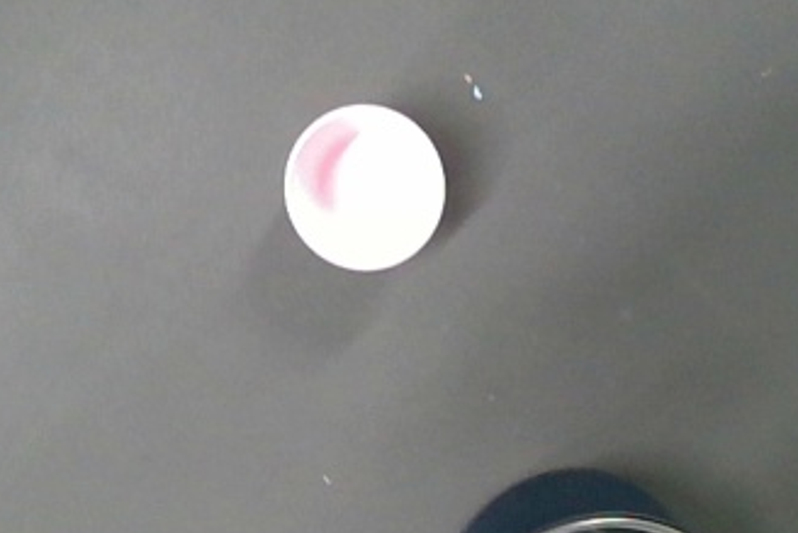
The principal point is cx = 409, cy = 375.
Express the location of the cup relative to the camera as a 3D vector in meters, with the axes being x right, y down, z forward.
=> -0.022, -0.097, 0.493
